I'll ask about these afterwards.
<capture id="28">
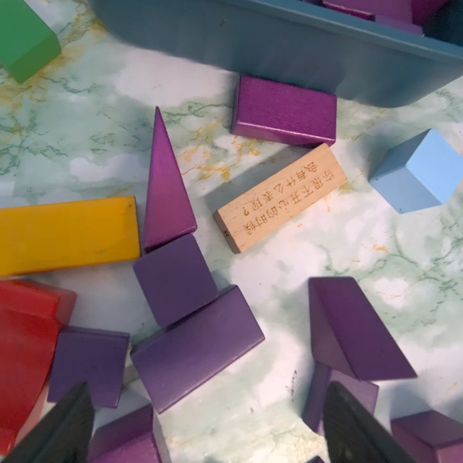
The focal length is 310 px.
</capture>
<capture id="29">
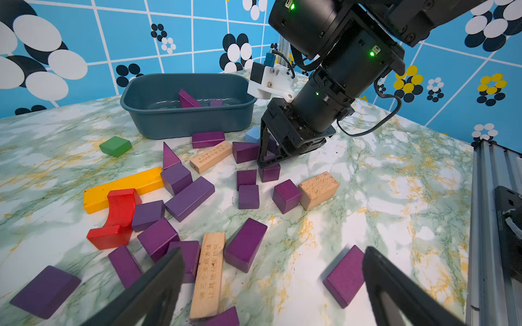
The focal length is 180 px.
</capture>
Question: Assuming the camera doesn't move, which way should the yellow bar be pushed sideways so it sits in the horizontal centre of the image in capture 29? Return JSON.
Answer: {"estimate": "right"}

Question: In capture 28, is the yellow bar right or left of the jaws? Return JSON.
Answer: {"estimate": "left"}

